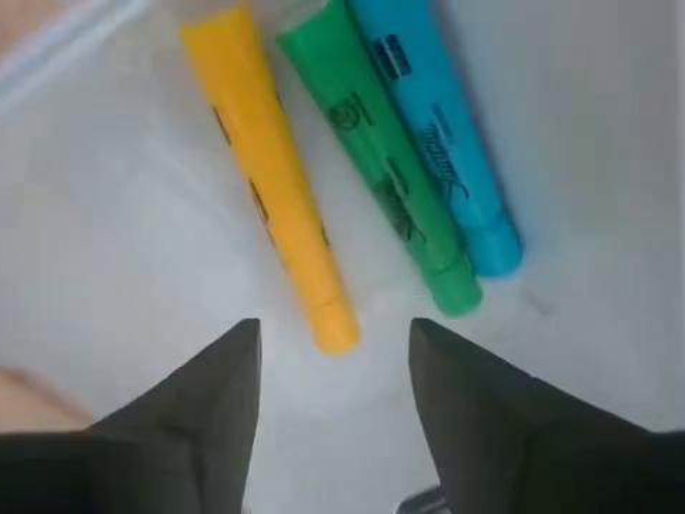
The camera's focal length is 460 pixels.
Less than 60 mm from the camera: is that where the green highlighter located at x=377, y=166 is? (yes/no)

no

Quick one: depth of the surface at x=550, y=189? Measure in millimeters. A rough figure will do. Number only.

177

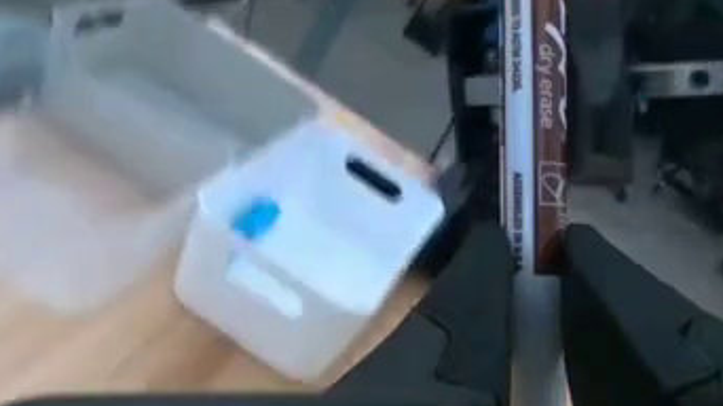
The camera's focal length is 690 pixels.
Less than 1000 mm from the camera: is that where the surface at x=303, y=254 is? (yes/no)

yes

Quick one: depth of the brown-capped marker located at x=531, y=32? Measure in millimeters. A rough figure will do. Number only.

100

